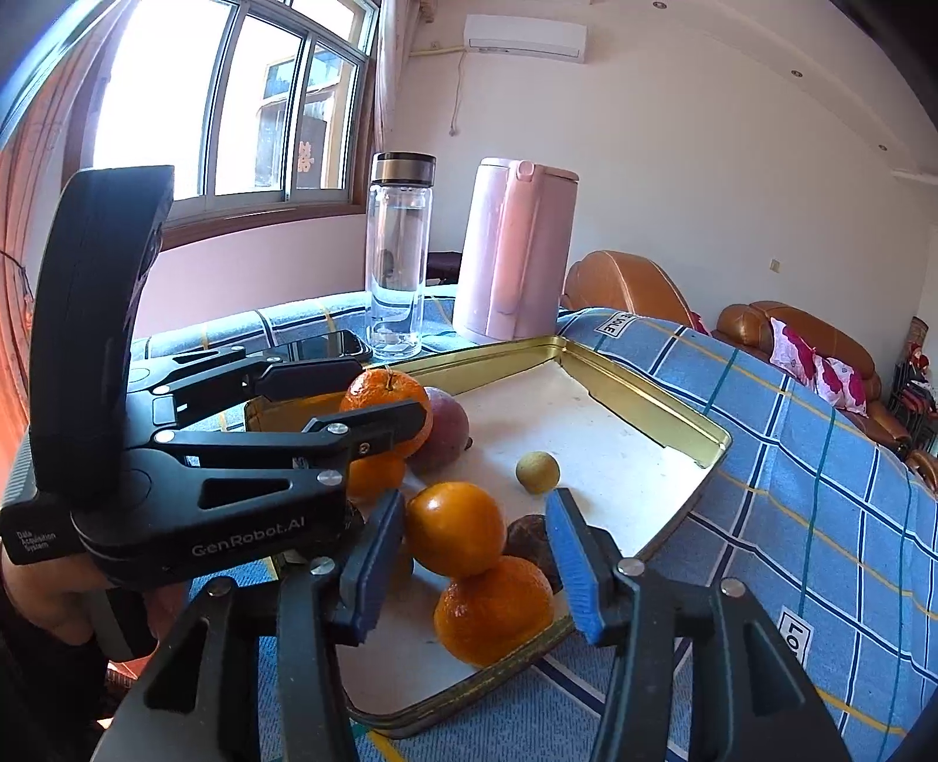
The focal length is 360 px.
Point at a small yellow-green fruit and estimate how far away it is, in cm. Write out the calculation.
Position in the image: (539, 472)
Edges: (522, 485), (553, 458)
Size in pixels = sqrt((553 - 522)^2 + (485 - 458)^2) = 41 px
Physical size: about 2.5 cm
Distance = focal length * physical size / size in pixels = 360 * 2.5 / 41 = 22.0 cm
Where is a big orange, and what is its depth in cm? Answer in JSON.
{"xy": [379, 384], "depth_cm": 15.9}
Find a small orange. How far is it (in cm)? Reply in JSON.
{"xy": [486, 615], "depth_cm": 10.8}
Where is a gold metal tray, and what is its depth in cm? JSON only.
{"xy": [672, 424], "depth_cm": 26.0}
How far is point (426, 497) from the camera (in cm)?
11.7
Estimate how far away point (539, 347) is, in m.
0.33
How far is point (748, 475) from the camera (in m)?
0.25
